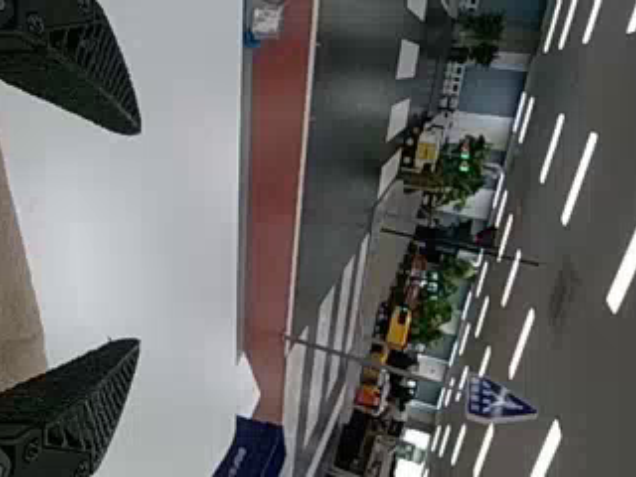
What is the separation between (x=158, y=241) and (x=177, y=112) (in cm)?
13.7

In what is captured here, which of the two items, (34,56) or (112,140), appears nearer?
(34,56)

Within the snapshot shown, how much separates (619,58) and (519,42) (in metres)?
6.223

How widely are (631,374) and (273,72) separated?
357.9cm

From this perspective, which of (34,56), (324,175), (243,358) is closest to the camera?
(34,56)

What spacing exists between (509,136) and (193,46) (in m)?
11.778

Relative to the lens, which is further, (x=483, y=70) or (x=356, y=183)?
(x=483, y=70)

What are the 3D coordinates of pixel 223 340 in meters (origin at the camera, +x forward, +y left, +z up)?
(0.665, 0.147, -0.159)

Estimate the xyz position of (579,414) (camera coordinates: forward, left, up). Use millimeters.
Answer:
(4232, -2550, -1721)

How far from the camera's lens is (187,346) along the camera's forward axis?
0.563m

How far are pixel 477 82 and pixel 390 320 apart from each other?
6411mm

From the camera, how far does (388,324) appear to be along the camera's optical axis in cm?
976.1

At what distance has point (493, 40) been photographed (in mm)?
11057

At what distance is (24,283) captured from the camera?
0.939 feet

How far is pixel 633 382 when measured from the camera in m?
3.415

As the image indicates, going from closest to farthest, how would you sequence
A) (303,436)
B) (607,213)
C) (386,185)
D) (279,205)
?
(279,205) < (607,213) < (303,436) < (386,185)

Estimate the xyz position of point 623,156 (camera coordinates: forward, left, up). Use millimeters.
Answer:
(4611, -3244, 879)

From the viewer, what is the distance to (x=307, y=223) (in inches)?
150.22

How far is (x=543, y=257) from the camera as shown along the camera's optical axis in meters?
6.635

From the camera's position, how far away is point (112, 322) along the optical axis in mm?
414

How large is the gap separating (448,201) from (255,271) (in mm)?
6983

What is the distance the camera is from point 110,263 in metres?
0.392

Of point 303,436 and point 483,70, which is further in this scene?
point 483,70
